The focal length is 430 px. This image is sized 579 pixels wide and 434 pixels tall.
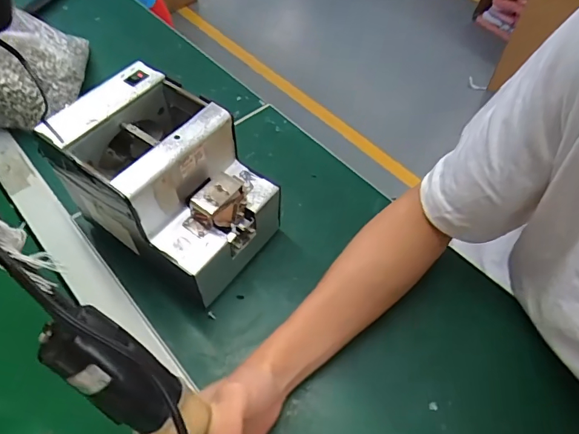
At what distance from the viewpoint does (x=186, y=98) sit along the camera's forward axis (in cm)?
41.2

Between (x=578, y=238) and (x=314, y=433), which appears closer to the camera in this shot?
(x=578, y=238)

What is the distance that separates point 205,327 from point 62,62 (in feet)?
1.32

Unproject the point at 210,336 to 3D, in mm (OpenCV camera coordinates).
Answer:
(-77, 116, 424)

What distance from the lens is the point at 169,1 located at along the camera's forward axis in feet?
6.48

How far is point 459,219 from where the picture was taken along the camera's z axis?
0.39 metres

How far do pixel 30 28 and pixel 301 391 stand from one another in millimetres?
559

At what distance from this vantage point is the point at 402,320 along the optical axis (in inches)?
16.58

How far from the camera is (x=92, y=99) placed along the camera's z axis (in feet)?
1.30

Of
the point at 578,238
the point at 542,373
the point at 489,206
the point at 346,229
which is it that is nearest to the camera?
the point at 578,238

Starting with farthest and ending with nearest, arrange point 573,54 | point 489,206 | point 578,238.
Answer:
point 489,206
point 578,238
point 573,54

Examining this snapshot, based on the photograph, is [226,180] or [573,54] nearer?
[573,54]

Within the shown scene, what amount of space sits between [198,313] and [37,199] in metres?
0.25

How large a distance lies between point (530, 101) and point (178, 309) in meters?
0.35

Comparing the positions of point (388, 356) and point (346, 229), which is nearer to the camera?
point (388, 356)

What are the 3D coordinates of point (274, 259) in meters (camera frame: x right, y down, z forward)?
(-0.016, 0.046, 0.470)

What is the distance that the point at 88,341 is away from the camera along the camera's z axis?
0.776 feet

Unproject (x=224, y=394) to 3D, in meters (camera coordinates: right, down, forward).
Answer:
(-0.044, 0.122, 0.299)

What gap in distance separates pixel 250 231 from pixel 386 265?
132 millimetres

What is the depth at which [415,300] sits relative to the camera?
43.1 centimetres

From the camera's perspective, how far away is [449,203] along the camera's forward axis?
14.98 inches

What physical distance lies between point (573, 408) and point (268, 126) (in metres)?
0.46

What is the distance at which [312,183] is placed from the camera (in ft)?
1.76
